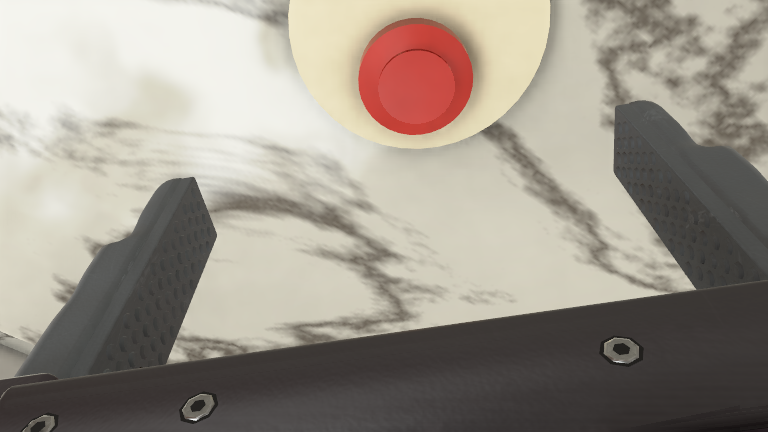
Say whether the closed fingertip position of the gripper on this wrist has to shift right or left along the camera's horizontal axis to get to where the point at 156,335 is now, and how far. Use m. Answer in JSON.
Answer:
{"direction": "left", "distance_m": 0.054}

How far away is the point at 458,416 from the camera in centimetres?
6.5

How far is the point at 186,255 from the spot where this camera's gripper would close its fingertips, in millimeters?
60

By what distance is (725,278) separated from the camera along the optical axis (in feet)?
0.35

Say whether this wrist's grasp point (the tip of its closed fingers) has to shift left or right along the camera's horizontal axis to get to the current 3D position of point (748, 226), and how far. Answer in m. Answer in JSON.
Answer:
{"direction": "right", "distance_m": 0.057}

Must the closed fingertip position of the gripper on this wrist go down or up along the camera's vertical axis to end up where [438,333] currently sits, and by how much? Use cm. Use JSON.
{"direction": "down", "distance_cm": 2.6}

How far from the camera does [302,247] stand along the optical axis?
264mm

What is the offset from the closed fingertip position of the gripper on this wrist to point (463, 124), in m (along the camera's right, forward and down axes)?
(0.024, 0.064, -0.023)

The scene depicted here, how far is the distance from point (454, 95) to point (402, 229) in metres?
0.07

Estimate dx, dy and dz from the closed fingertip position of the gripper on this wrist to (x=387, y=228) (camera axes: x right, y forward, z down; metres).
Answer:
(-0.004, 0.096, 0.017)

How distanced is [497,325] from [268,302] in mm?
217

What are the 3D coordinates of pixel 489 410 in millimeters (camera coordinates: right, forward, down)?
(11, 65, 21)

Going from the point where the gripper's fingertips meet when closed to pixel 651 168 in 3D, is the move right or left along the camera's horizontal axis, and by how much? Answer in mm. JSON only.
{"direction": "right", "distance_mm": 54}

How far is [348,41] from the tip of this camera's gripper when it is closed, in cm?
7.1

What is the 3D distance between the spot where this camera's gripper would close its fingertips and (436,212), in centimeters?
9.4

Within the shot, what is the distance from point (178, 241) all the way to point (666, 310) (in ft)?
0.36

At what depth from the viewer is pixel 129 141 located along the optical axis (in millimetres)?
237

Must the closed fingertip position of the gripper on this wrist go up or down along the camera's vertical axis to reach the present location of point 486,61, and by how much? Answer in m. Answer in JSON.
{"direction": "up", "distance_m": 0.044}

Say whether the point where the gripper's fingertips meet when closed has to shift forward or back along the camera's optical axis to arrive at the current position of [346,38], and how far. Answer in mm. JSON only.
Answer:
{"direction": "forward", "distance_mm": 46}

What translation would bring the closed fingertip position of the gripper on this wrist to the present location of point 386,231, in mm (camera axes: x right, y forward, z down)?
(-4, 97, 18)
